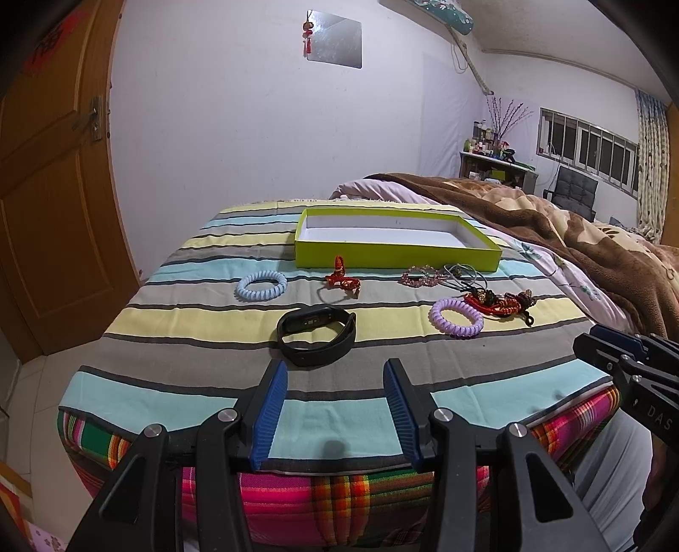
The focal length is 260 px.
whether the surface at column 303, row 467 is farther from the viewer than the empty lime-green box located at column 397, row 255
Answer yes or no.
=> No
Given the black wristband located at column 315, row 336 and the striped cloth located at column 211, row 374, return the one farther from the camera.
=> black wristband
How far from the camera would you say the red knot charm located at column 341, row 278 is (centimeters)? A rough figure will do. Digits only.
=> 28
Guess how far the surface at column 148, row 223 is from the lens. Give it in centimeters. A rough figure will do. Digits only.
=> 104
